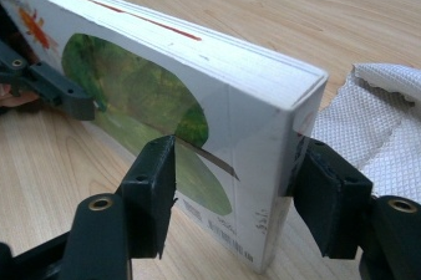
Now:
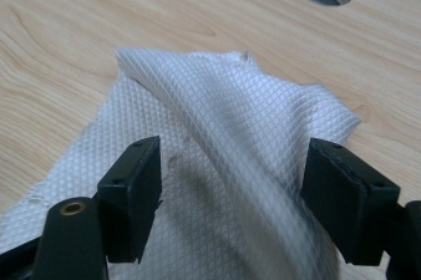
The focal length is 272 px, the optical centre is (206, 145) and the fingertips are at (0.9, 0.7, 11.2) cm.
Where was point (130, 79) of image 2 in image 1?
[354, 85]
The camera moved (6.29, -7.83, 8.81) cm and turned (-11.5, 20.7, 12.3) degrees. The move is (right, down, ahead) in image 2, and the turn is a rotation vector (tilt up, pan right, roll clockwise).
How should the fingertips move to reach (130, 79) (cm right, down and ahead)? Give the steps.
Same point in image 1: (354, 85)
Lens distortion: small
With the camera's turn undone = (354, 85) rotated by (11.5, -20.7, -12.3) degrees = (229, 15)
Disparity in x = 229 - 130 = 99 px
Pixels from centre = 229 - 206 = 23 px
Depth = (focal length × move right - pixels from centre × move ahead) / disparity = (272 × 6.29 - 23 × 8.81) / 99 = (1710.88 - 202.63) / 99 = 1508.25 / 99 = 15.2 cm
Right of the camera = (x - centre x) × depth / focal length = (130 - 206) × 15.2 / 272 = -4.2 cm
Down from the camera = (y - centre y) × depth / focal length = (79 - 145) × 15.2 / 272 = -3.7 cm
From the fingertips = (right, down, depth) - fingertips = (-4.2, -3.7, 15.2) - (0.9, 0.7, 11.2) = (-5.1, -4.4, 4.0) cm
Would the fingertips close on that exact spot? no
